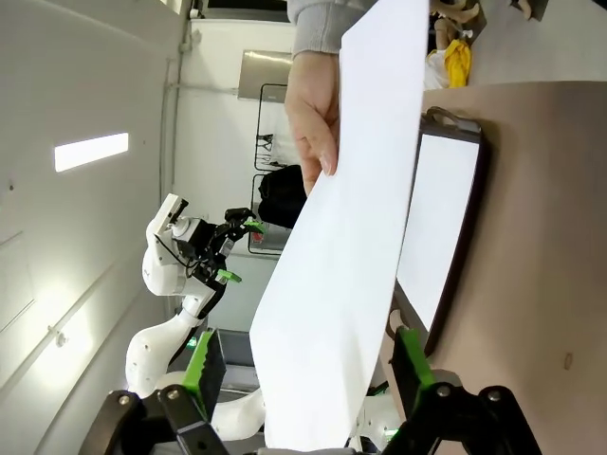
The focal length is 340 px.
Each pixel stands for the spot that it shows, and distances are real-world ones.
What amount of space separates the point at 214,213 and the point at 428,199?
3.817 metres

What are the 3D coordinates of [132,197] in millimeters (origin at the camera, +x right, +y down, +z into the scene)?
(-1772, -398, 3206)

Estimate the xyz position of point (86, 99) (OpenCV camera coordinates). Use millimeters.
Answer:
(-1670, -1053, 2103)

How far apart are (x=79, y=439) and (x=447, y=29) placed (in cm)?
413.3

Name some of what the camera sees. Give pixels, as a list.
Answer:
- sheet (351, 238)

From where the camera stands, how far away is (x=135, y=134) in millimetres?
3042

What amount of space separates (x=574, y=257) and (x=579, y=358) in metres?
0.089

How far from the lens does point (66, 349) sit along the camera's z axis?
208.2 cm

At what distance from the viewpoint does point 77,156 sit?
7.003 ft

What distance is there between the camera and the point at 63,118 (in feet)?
6.091

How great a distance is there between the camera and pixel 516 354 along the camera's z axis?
297mm

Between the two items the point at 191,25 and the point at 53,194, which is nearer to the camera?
the point at 53,194

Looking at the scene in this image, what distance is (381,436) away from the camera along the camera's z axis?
0.752 metres

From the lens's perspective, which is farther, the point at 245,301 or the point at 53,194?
the point at 245,301

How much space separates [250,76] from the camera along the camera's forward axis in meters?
3.626

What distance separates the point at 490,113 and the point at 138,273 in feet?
12.605

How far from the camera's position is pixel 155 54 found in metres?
3.068

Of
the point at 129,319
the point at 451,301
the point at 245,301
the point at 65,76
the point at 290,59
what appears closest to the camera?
the point at 451,301
